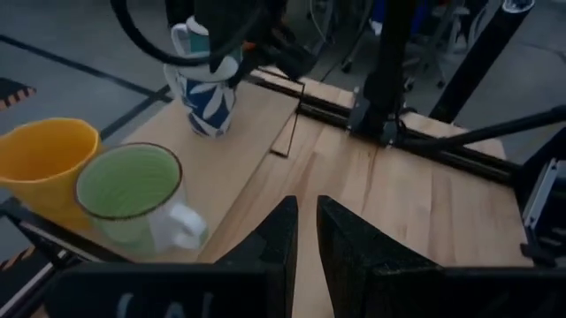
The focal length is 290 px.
For my depth test, please say which of the handle at <195, 235> and the blue mug at <199, 87> is the farther object. Answer: blue mug
How long is the green mug at <130, 193> in reality? Use cm. Number only. Answer: 10.9
How far from the green mug at <130, 193> is the handle at <195, 235>? Use cm. Number only. Answer: 8.6
